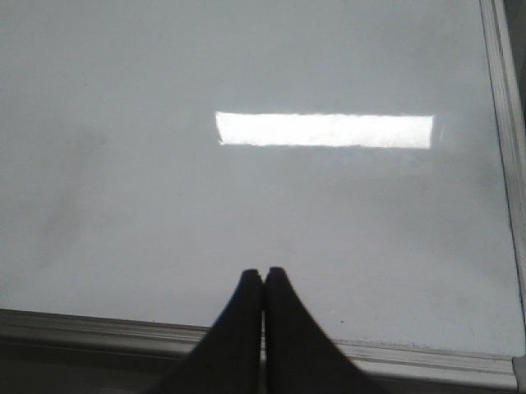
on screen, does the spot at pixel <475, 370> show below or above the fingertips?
Below.

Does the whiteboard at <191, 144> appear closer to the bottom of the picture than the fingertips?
No.

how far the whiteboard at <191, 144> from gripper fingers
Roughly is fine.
Approximately 22 centimeters.

